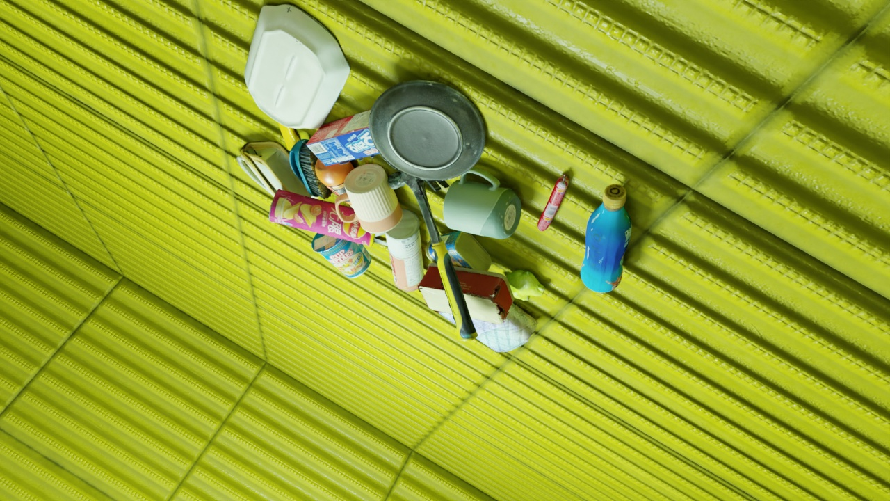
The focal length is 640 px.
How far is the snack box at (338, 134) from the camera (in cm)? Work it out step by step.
Edge pixels: (307, 146), (370, 132)
Actual span across the line of sight ≈ 10.7 cm
Span in pixels = √((370 − 307)² + (146 − 132)²) = 65 px
Distance = focal length × actual span / span in pixels = 640 × 10.7 / 65 = 105.4 cm
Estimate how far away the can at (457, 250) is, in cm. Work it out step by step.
Edge pixels: (426, 249), (492, 262)
Actual span across the line of sight ≈ 12.7 cm
Span in pixels = √((492 − 426)² + (262 − 249)²) = 67 px
Distance = focal length × actual span / span in pixels = 640 × 12.7 / 67 = 121.3 cm
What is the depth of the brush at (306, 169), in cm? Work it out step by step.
Edge pixels: (295, 143), (325, 198)
Actual span across the line of sight ≈ 12.1 cm
Span in pixels = √((325 − 295)² + (198 − 143)²) = 63 px
Distance = focal length × actual span / span in pixels = 640 × 12.1 / 63 = 122.9 cm
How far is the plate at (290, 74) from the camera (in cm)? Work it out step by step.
Edge pixels: (296, 7), (296, 129)
Actual span across the line of sight ≈ 19.7 cm
Span in pixels = 129 − 7 = 122 px
Distance = focal length × actual span / span in pixels = 640 × 19.7 / 122 = 103.3 cm
